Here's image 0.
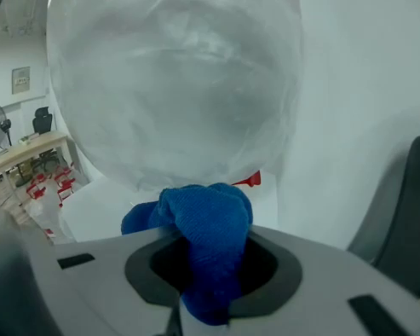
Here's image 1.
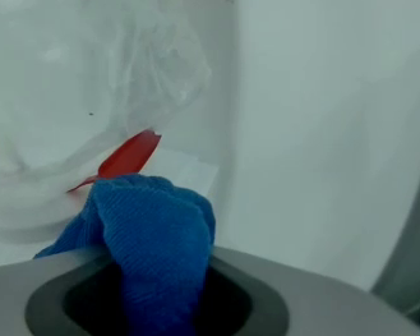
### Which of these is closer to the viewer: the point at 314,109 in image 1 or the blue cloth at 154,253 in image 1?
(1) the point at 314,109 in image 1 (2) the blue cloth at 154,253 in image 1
(2)

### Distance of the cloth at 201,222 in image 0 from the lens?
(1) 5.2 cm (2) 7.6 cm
(2)

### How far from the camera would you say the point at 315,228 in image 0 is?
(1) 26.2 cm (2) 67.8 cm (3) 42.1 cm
(1)

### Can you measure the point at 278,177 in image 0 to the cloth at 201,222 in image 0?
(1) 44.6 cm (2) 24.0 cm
(2)

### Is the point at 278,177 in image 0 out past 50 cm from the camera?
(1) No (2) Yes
(1)

